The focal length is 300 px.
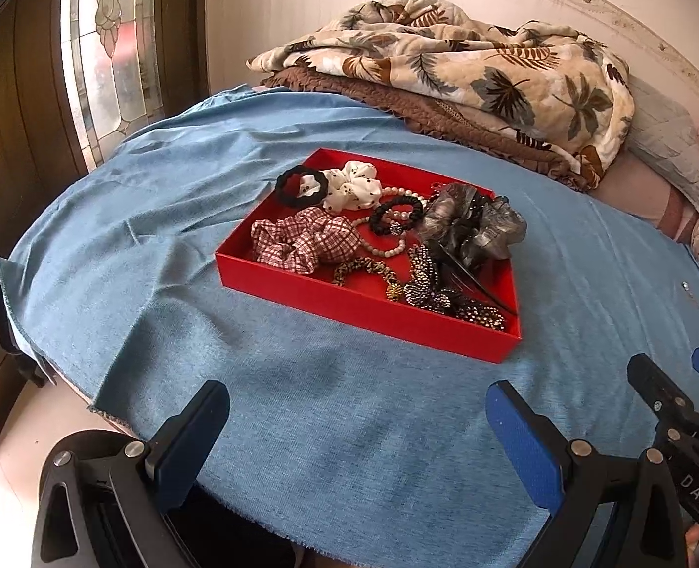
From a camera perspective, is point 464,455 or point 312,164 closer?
point 464,455

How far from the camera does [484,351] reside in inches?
8.15

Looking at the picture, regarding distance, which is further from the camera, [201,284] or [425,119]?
[425,119]

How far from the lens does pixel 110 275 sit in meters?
0.24

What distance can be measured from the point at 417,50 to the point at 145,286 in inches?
26.69

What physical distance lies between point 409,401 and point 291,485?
0.09 metres

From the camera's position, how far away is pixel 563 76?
1.301 feet

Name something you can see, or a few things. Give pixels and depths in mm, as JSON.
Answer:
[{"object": "soft checked scrunchie", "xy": [302, 242], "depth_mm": 234}, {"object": "red tray", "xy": [361, 304], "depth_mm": 209}]

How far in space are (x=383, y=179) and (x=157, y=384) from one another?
0.34 m

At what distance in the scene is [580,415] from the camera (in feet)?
0.58

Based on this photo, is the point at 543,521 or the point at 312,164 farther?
the point at 312,164

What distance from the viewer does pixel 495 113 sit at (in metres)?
0.50

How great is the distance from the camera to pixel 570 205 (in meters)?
0.44

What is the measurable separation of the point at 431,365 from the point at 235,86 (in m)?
1.25

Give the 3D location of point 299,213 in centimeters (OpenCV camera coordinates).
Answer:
(-4.7, -6.6, 27.9)

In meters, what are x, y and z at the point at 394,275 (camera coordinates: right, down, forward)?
(0.037, -0.007, 0.253)

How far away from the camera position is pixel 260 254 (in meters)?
0.24

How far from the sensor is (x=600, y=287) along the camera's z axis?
0.30 metres
